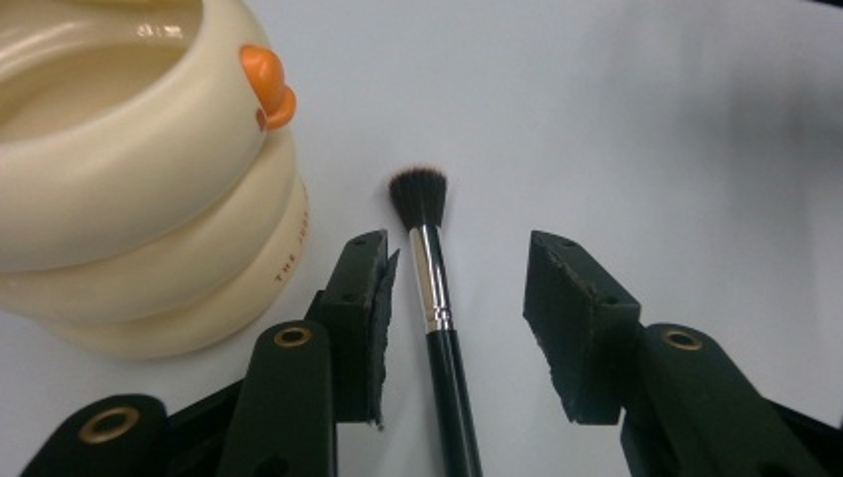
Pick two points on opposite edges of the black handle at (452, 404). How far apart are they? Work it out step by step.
Actual size ≈ 1.1 cm
Edges: (437, 407), (468, 402)
Size in pixels = sqrt((468 - 437)^2 + (407 - 402)^2) = 31 px
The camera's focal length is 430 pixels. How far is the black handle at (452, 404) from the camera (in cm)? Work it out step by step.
Depth = focal length * actual size / size in pixels = 430 * 1.1 / 31 = 15.3 cm
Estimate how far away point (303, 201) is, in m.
0.168
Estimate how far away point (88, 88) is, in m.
0.154
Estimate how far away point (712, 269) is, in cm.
19.9
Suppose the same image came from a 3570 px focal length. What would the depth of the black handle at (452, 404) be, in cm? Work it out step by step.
Depth = focal length * actual size / size in pixels = 3570 * 1.1 / 31 = 126.7 cm
